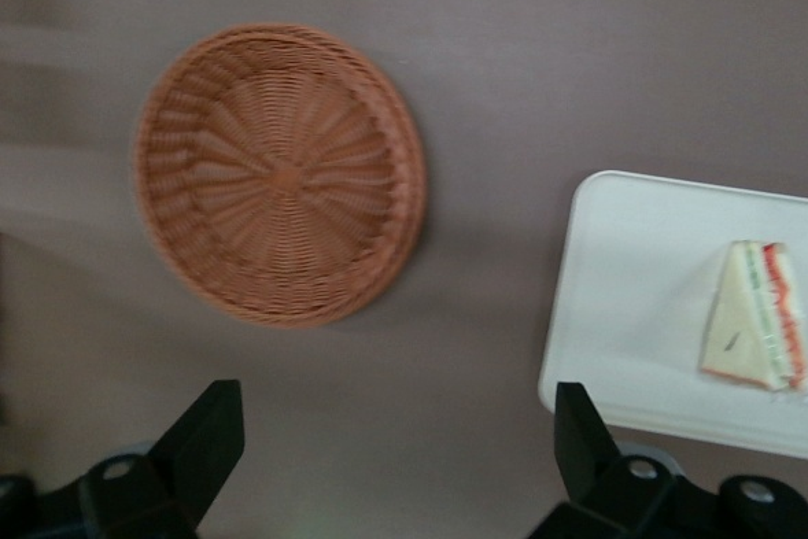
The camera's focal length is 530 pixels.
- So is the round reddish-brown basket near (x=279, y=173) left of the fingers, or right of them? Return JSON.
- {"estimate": "left"}
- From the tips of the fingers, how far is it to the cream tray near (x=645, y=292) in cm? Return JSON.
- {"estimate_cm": 43.7}
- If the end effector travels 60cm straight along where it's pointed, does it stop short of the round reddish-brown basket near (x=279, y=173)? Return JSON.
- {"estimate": false}
